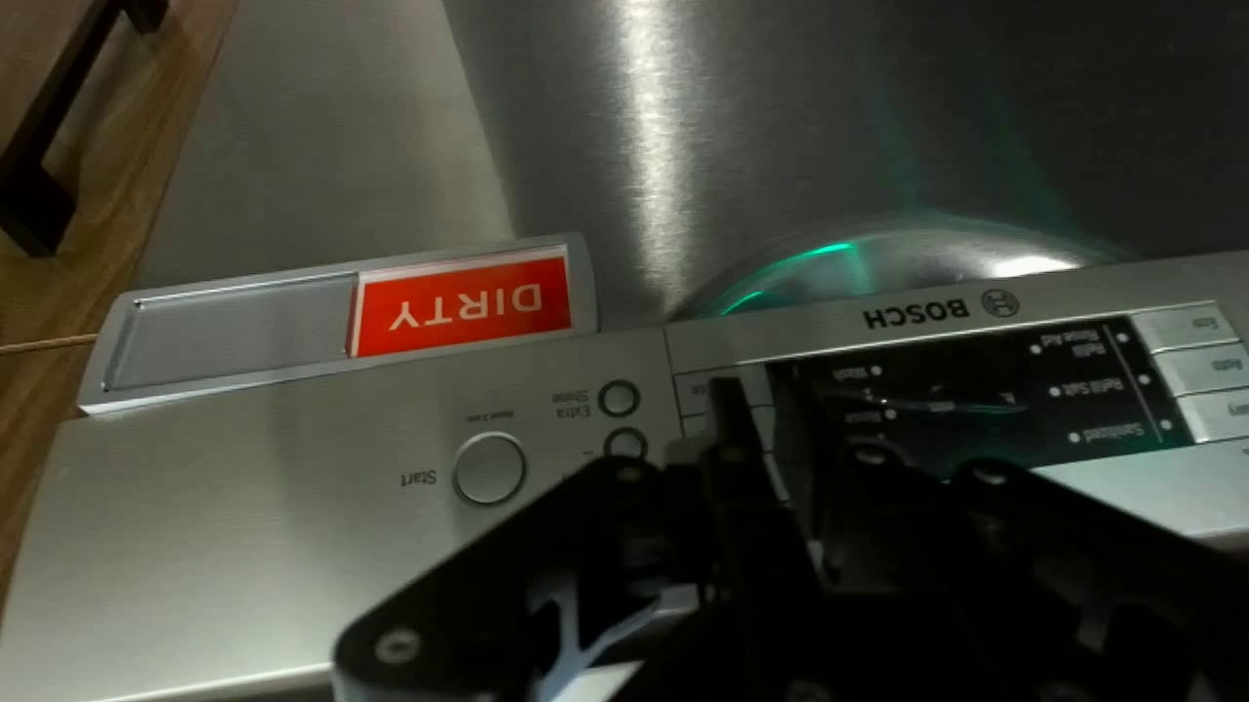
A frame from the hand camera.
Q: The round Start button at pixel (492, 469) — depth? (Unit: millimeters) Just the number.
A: 214
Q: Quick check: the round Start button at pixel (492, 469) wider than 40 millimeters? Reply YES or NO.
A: NO
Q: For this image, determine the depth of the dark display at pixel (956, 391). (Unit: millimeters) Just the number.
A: 221
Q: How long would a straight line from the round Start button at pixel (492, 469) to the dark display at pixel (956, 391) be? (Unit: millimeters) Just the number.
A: 144
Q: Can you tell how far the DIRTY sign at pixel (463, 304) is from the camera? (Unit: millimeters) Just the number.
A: 258
